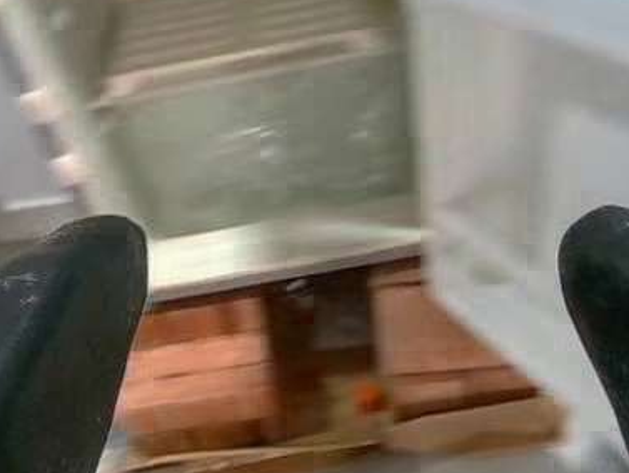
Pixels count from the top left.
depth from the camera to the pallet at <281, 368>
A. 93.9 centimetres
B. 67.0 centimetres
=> A.
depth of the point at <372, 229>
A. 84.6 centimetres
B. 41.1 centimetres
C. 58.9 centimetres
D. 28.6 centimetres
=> A.
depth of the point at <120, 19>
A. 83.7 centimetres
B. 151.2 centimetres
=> A.
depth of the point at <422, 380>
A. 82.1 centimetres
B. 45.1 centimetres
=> A.
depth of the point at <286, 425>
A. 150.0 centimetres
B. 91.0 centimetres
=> B.
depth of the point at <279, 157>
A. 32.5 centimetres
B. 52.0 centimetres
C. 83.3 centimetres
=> C.
